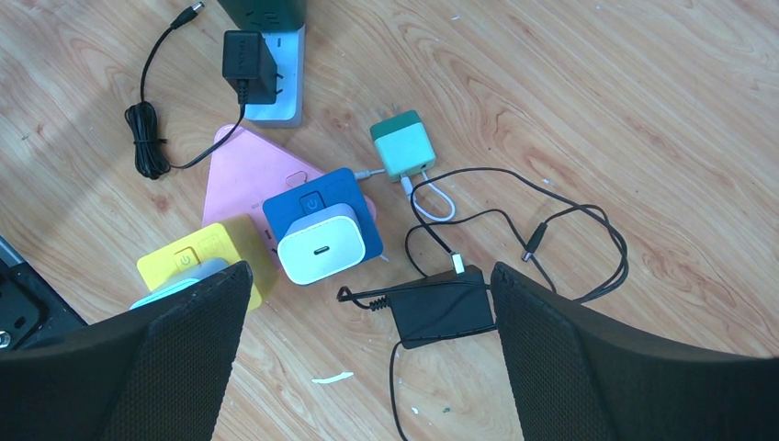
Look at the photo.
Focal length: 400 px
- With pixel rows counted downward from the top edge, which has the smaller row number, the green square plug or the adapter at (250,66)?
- the adapter
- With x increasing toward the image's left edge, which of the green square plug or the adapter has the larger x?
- the adapter
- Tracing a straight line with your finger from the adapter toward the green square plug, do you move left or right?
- right
